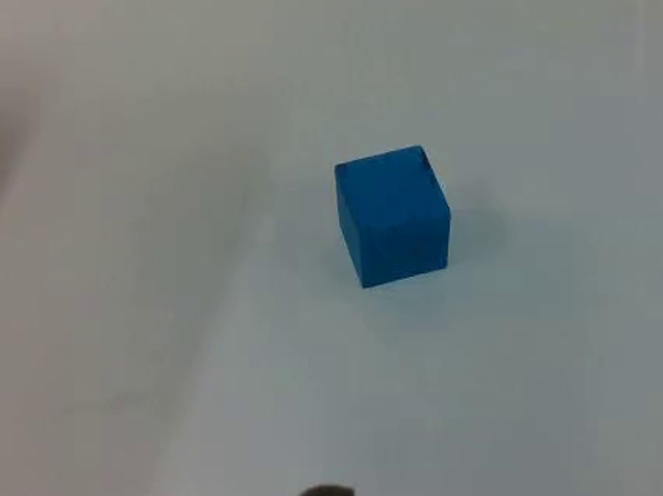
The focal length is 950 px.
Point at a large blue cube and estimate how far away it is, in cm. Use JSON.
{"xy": [394, 215], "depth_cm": 48.0}
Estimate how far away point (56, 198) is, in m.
0.556
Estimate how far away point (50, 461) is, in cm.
45.7
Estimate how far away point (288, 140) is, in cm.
58.3
